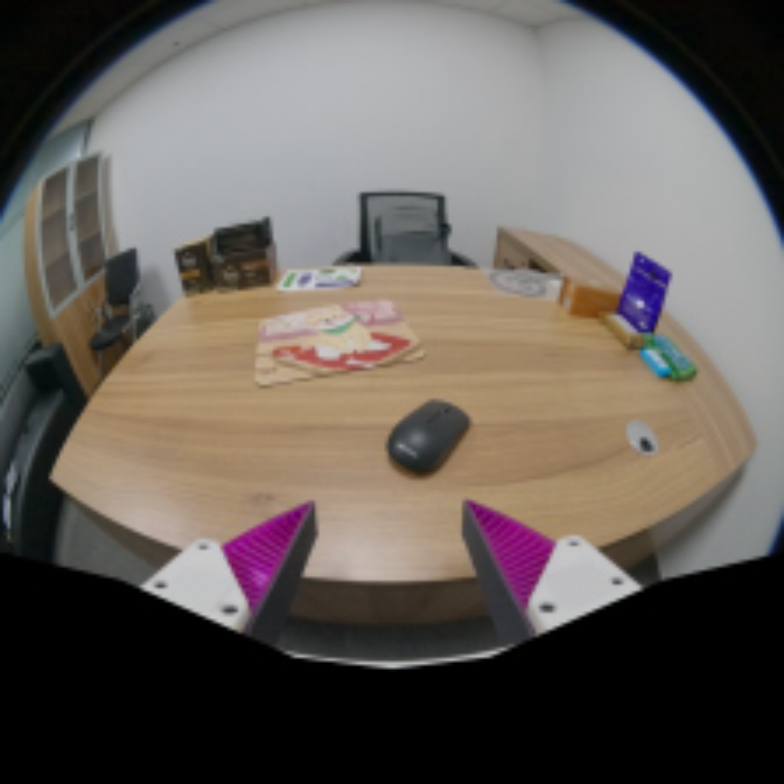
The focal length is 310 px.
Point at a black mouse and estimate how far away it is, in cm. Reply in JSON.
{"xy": [421, 442], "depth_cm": 30.3}
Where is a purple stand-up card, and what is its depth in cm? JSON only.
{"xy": [642, 295], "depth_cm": 52.6}
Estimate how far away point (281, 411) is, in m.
0.369
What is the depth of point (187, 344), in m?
0.488
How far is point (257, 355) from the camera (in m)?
0.456
